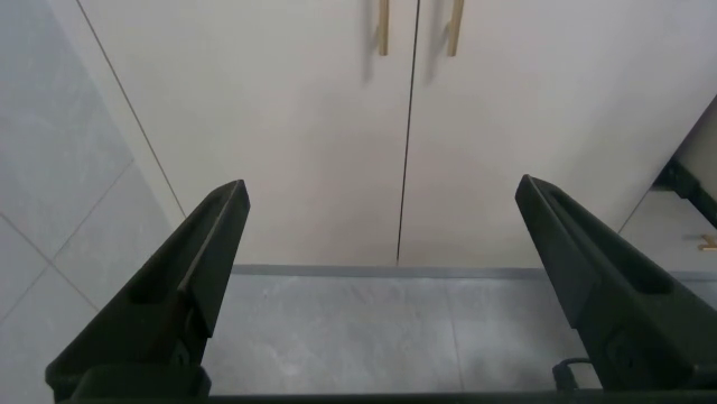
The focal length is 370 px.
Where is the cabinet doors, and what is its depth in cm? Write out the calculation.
Position in the image: (504, 135)
Opposite edges: (411, 133), (688, 133)
Apparent size = 688 - 411 = 277 px
Actual size ~ 40.4 cm
Distance = focal length * actual size / apparent size = 370 * 40.4 / 277 = 54.0 cm
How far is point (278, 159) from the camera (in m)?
0.584
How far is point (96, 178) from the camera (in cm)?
50.8
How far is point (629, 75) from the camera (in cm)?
47.2
